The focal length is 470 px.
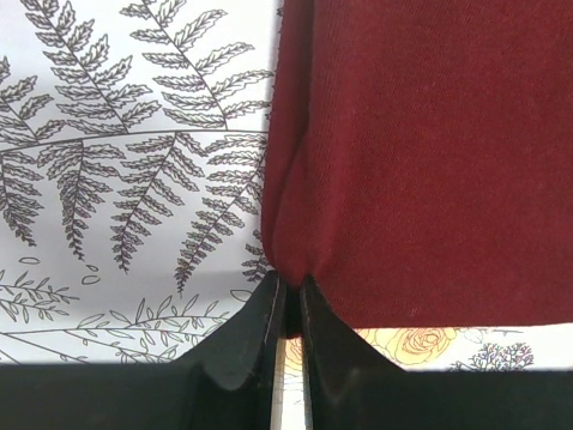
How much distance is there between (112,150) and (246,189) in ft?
0.120

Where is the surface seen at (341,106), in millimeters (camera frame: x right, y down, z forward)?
(14, -29, 124)

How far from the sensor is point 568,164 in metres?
0.145

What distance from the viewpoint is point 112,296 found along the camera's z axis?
14.1 centimetres

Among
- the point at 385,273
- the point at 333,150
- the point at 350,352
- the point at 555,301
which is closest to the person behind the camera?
the point at 350,352

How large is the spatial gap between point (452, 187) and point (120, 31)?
101 mm

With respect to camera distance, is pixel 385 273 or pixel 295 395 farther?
pixel 295 395

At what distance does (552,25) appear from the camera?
12.2 centimetres

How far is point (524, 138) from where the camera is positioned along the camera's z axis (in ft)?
0.455

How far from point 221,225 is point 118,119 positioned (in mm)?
40

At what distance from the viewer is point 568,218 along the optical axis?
0.156 m

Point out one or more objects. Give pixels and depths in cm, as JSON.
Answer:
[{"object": "cloth", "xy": [482, 117], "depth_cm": 13.3}]

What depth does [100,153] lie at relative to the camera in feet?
0.392

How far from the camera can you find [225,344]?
0.288ft

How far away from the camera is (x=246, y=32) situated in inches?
4.41

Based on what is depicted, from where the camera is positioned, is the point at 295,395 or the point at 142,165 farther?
the point at 295,395

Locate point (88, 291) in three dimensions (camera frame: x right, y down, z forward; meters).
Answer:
(-0.059, 0.023, 0.139)

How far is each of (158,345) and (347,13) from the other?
115 millimetres
